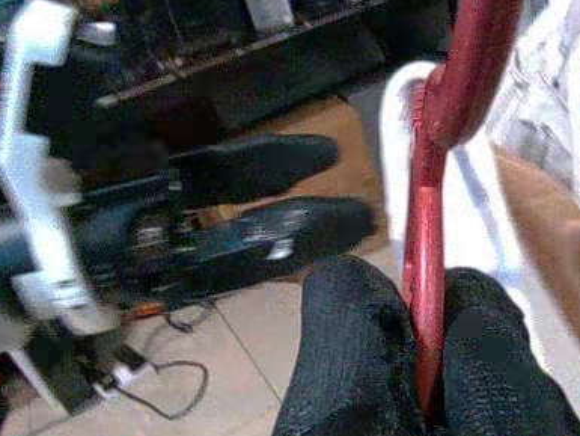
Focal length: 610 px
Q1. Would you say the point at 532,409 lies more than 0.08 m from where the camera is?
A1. No

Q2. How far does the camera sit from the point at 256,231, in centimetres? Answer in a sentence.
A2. The point at 256,231 lies at roughly 19.7 cm from the camera.

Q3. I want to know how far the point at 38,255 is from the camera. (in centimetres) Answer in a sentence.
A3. From the viewpoint of this photo, the point at 38,255 is 21.5 cm away.

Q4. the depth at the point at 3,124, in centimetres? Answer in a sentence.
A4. The point at 3,124 has a depth from the camera of 18.9 cm.

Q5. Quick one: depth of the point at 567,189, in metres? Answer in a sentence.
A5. The point at 567,189 has a depth from the camera of 0.539 m.

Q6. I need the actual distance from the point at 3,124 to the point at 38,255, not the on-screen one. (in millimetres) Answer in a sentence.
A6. The segment joining the point at 3,124 and the point at 38,255 has a length of 48 mm.

